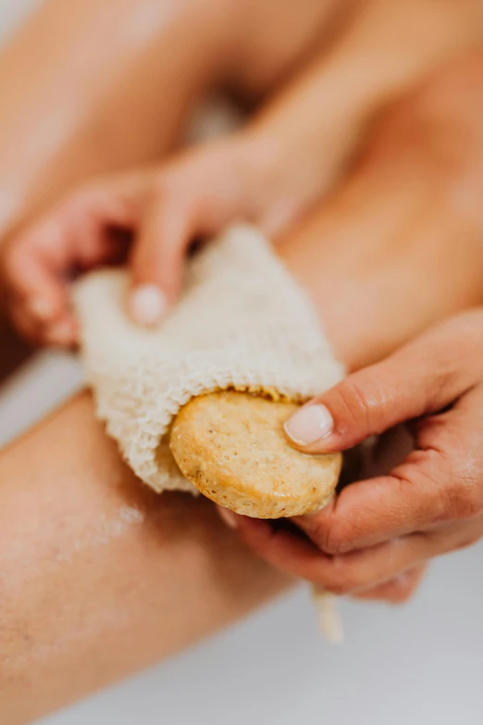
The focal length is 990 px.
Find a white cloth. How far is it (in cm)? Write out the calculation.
Position in the image: (199, 346)
Edges: (95, 396), (304, 296)
Size in pixels = √((304 − 95)² + (396 − 296)²) = 232 px
Real size ≈ 8.0 cm
Distance from the camera = focal length × real size / size in pixels = 990 × 8.0 / 232 = 34.1 cm
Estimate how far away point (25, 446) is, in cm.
36.3
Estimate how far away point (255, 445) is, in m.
0.298
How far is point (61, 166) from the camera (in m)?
0.468
